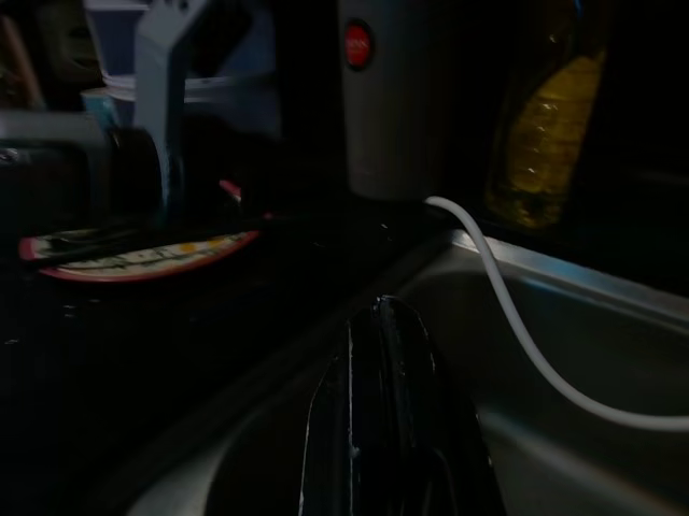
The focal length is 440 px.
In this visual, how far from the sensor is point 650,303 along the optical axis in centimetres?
36.4

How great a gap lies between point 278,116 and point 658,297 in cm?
49.4

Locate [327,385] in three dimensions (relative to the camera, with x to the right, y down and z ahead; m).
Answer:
(-0.003, 0.026, 0.081)

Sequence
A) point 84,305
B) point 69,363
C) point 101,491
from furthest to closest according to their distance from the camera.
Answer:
1. point 84,305
2. point 69,363
3. point 101,491

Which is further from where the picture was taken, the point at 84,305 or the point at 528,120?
the point at 528,120

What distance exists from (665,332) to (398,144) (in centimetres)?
28.8

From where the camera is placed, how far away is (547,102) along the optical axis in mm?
400

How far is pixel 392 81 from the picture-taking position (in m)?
0.415

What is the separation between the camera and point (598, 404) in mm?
360

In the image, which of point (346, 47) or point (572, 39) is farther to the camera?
point (346, 47)

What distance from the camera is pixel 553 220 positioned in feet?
1.397

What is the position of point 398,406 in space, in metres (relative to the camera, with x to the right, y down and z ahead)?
(0.008, 0.025, 0.070)

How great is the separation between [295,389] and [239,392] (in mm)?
46

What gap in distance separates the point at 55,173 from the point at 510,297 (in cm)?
37.1

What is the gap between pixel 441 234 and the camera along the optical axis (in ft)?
1.473

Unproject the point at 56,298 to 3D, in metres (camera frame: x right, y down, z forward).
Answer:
(-0.219, 0.038, 0.326)

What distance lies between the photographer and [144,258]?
1.188 ft

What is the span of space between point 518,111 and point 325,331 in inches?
11.19

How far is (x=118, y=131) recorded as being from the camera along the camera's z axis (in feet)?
0.706

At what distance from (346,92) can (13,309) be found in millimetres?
349

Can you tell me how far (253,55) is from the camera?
1.852ft

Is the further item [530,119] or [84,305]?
[530,119]

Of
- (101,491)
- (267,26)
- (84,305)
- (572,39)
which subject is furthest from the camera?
(267,26)
